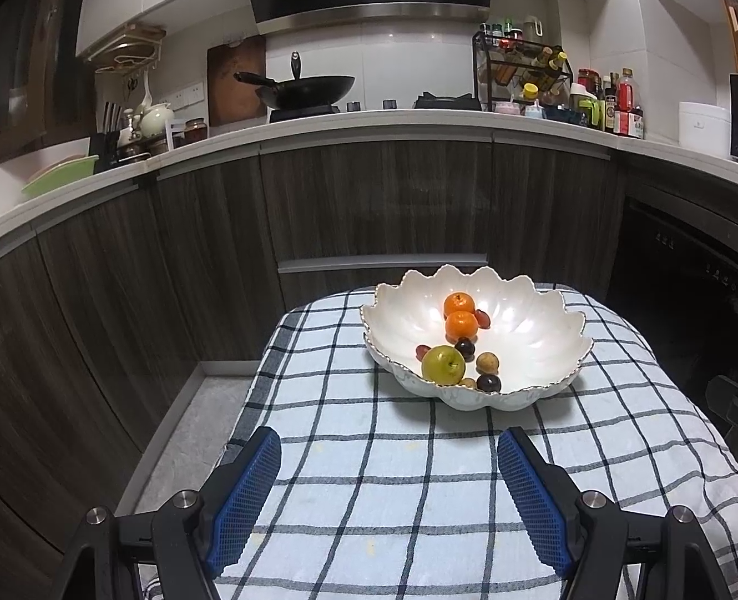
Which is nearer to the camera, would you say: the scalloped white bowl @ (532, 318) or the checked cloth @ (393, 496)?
The checked cloth.
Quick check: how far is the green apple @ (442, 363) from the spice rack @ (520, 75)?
120.2 cm.
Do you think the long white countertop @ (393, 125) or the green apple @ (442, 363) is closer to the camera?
The green apple.
